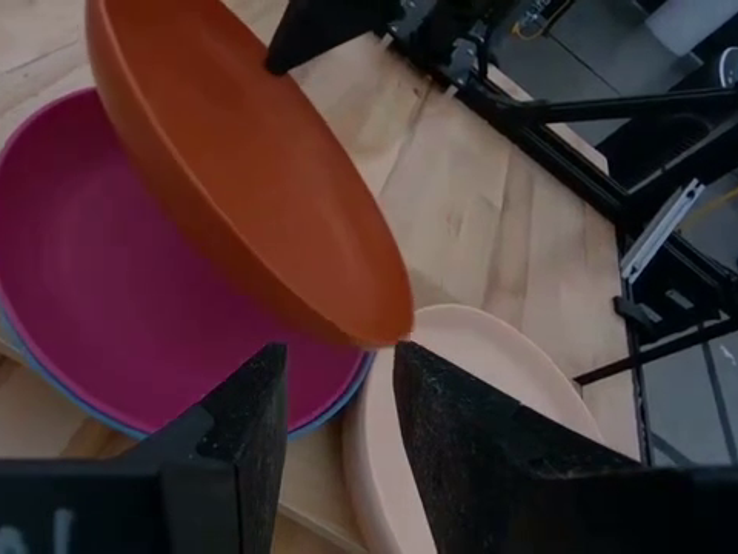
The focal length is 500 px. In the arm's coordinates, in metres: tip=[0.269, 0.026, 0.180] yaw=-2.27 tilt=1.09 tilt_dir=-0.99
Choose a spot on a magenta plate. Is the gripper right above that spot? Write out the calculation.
Magenta plate: pixel (148, 293)
Where the gripper would land: (140, 536)
Error right in the picture ≈ -0.031 m
Error up in the picture ≈ 0.091 m
Picture right, in the arm's axes = (cos(yaw), sin(yaw)) = (cos(-2.27), sin(-2.27)) = (-0.644, -0.765)
Picture up, in the arm's axes = (-sin(yaw), cos(yaw)) = (0.765, -0.644)
Move = error right * picture right + error up * picture up = -0.031 * (-0.644, -0.765) + 0.091 * (0.765, -0.644) = (0.090, -0.035) m
Goal = tip + move = (0.269, 0.026) + (0.090, -0.035) = (0.359, -0.009) m
Distance to move = sqrt(0.090^2 + (-0.035)^2) = 0.097 m
Lined up (within 0.02 m)? 0.097 >= 0.02, so no
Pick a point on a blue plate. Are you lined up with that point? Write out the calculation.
Blue plate: pixel (125, 428)
Where the gripper would land: (140, 536)
Error right in the picture ≈ -0.029 m
Error up in the picture ≈ 0.020 m
Picture right, in the arm's axes = (cos(yaw), sin(yaw)) = (cos(-2.27), sin(-2.27)) = (-0.644, -0.765)
Picture up, in the arm's axes = (-sin(yaw), cos(yaw)) = (0.765, -0.644)
Move = error right * picture right + error up * picture up = -0.029 * (-0.644, -0.765) + 0.020 * (0.765, -0.644) = (0.034, 0.009) m
Goal = tip + move = (0.269, 0.026) + (0.034, 0.009) = (0.303, 0.035) m
Distance to move = sqrt(0.034^2 + 0.009^2) = 0.035 m
Lined up (within 0.02 m)? 0.035 >= 0.02, so no
